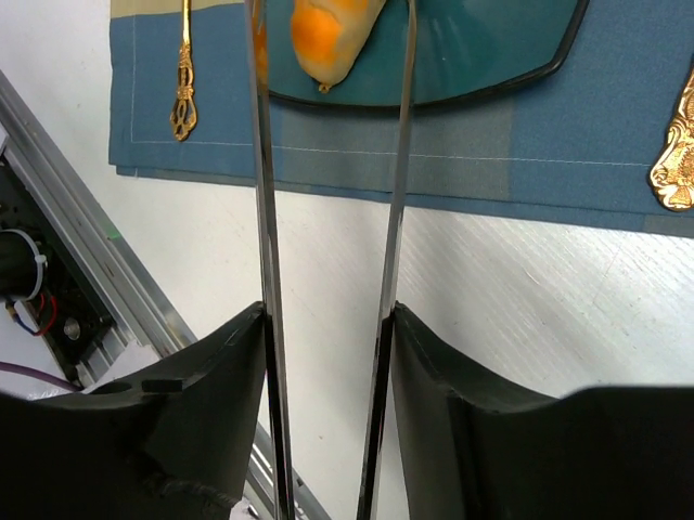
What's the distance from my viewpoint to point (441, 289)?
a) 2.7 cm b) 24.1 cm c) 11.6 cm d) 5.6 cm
b)
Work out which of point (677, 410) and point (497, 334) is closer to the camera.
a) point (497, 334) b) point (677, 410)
b)
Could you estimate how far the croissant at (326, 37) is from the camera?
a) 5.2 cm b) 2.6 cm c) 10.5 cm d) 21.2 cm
d)
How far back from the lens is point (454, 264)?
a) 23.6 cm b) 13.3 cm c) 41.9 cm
a)
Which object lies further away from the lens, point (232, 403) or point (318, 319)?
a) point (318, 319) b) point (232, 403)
a)
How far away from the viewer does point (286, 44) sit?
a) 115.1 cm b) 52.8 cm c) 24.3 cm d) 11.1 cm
c)
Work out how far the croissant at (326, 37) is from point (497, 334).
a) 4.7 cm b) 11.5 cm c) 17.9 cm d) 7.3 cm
c)
